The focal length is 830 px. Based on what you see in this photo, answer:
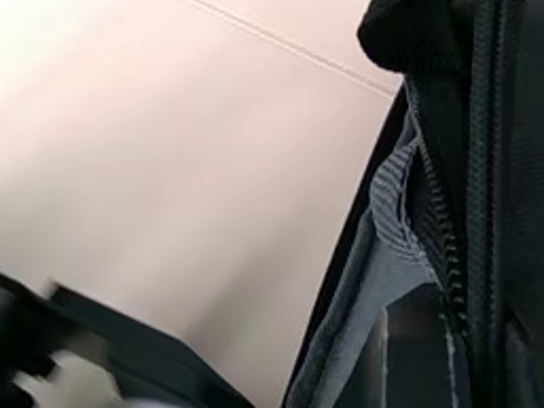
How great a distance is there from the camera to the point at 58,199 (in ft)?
1.081

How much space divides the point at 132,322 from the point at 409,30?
0.398 feet

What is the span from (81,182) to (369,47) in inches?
9.64

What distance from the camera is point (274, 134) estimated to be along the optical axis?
329 millimetres

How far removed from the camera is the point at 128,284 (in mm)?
301

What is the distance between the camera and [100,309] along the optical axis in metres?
0.201

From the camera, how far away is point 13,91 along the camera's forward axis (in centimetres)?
37.1

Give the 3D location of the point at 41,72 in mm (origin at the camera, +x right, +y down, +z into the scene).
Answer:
(-97, -56, 375)

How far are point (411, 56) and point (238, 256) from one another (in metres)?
0.203

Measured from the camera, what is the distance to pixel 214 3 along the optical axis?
1.250ft

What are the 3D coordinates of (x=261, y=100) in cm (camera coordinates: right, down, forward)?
(-0.4, -4.1, 34.2)

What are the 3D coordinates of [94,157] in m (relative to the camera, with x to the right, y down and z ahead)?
(-0.069, -0.018, 0.340)

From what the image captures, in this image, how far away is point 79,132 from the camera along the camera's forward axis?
0.350 m

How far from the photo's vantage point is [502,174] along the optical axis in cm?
8.1

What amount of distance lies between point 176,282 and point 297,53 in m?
0.114

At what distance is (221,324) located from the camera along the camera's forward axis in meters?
0.284
